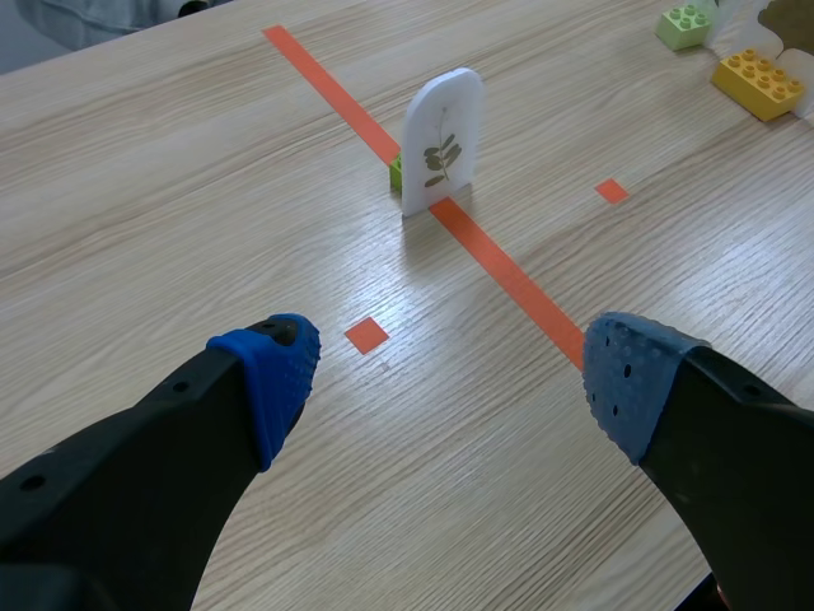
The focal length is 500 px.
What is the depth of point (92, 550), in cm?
6.6
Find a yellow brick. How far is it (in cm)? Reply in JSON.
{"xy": [747, 77], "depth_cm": 39.3}
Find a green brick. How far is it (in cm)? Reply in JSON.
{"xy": [682, 28], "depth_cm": 42.0}
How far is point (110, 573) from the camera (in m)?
0.070
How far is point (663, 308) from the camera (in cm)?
31.3
